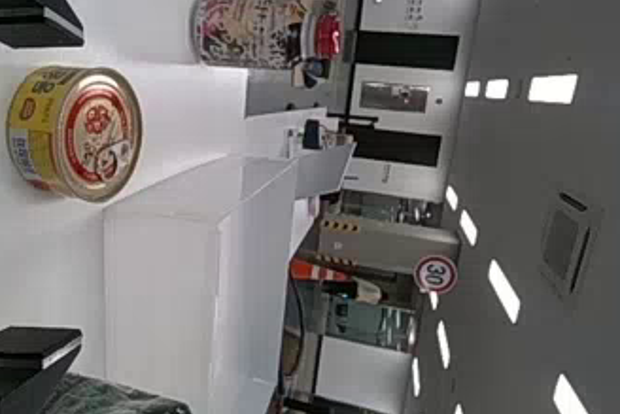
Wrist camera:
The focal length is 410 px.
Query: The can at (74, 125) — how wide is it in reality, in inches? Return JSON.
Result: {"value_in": 3.2}
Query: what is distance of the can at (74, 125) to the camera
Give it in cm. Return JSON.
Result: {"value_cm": 21.5}
